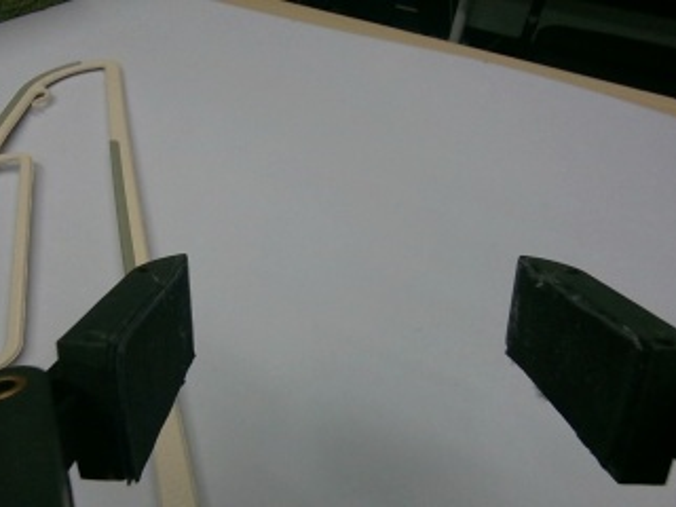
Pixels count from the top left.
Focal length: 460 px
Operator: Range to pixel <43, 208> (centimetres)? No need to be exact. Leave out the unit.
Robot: 25
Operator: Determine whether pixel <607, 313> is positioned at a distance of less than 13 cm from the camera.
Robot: yes
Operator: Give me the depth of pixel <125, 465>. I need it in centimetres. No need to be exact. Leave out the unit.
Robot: 7
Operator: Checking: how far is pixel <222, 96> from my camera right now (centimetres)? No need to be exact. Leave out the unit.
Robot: 35
